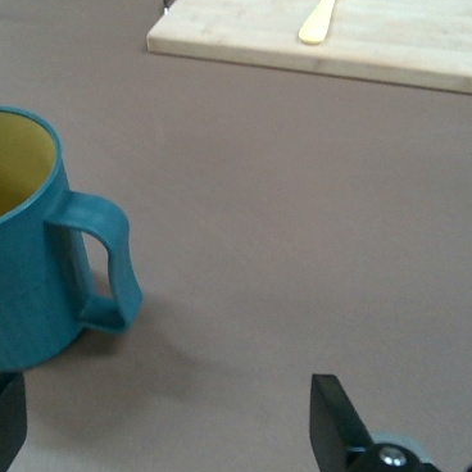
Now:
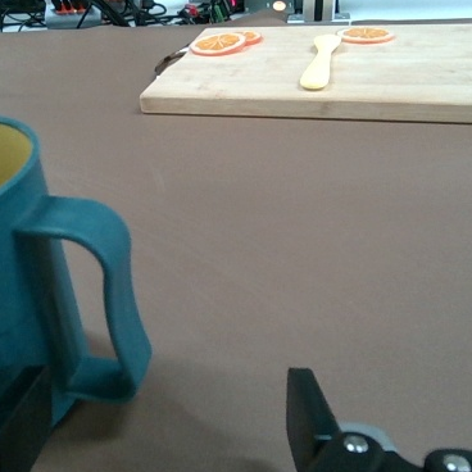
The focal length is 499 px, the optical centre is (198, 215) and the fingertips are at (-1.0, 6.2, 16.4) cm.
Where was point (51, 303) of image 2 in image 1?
[69, 264]
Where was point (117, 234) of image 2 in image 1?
[119, 226]
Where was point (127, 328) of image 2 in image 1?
[124, 288]
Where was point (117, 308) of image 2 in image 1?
[117, 276]
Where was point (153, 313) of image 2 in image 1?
[145, 259]
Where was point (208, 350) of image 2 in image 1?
[188, 293]
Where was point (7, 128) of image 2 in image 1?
[36, 126]
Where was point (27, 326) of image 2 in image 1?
[51, 281]
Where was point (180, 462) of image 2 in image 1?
[161, 376]
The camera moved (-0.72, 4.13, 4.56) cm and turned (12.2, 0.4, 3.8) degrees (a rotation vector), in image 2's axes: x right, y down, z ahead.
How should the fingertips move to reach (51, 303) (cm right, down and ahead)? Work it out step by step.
Same point in image 1: (69, 264)
Lens distortion: small
Without the rotation = (69, 264) rotated by (-12.2, -0.4, -3.8) degrees = (66, 385)
Disparity in y = 385 - 303 = 82 px
Pixels from centre = 385 - 215 = 170 px
Depth = (focal length * move down - pixels from centre * move ahead) / disparity = (499 * 4.13 - 170 * 4.56) / 82 = (2060.87 - 775.2) / 82 = 1285.67 / 82 = 15.7 cm
Right of the camera = (x - centre x) * depth / focal length = (51 - 198) * 15.7 / 499 = -4.6 cm
Down from the camera = (y - centre y) * depth / focal length = (303 - 215) * 15.7 / 499 = 2.8 cm
Offset = (right, down, depth) - fingertips = (-4.6, 2.8, 15.7) - (-1.0, 6.2, 16.4) = (-3.6, -3.4, -0.7) cm
Is that point where the fingertips would close? no
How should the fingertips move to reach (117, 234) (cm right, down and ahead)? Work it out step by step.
Same point in image 1: (119, 226)
Lens distortion: small
Without the rotation = (119, 226) rotated by (-12.2, -0.4, -3.8) degrees = (118, 340)
Disparity in y = 340 - 234 = 106 px
Pixels from centre = 340 - 215 = 125 px
Depth = (focal length * move down - pixels from centre * move ahead) / disparity = (499 * 4.13 - 125 * 4.56) / 106 = (2060.87 - 570) / 106 = 1490.87 / 106 = 14.1 cm
Right of the camera = (x - centre x) * depth / focal length = (117 - 198) * 14.1 / 499 = -2.3 cm
Down from the camera = (y - centre y) * depth / focal length = (234 - 215) * 14.1 / 499 = 0.5 cm
Offset = (right, down, depth) - fingertips = (-2.3, 0.5, 14.1) - (-1.0, 6.2, 16.4) = (-1.3, -5.7, -2.3) cm
Is that point where the fingertips would close? no
